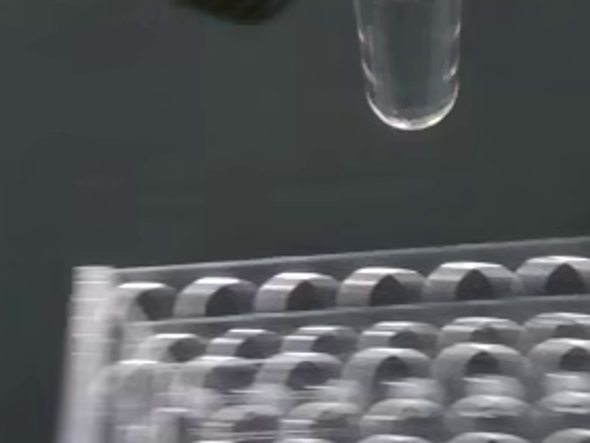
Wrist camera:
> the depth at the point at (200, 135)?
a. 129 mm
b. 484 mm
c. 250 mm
b
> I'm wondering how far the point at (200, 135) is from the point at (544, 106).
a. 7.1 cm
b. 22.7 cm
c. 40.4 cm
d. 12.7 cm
d
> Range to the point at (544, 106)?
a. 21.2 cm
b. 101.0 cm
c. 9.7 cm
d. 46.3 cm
d
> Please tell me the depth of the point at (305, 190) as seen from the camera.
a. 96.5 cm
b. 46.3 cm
b
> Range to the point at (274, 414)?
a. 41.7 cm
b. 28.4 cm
a
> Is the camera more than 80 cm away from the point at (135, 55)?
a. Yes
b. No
b
